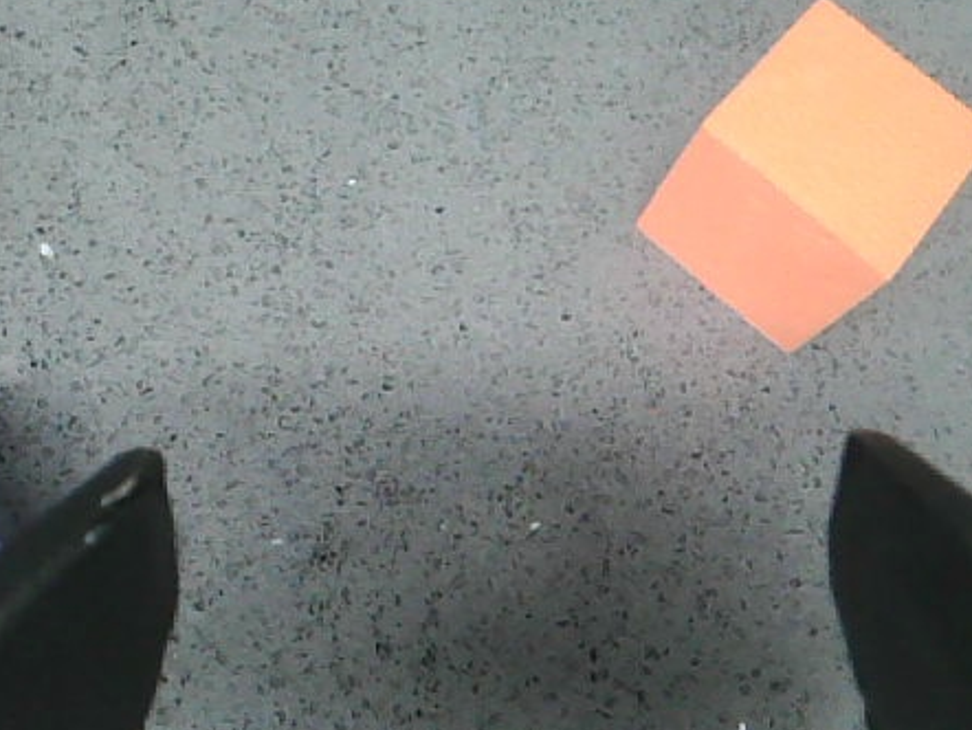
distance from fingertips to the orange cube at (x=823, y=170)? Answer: 18.3 centimetres
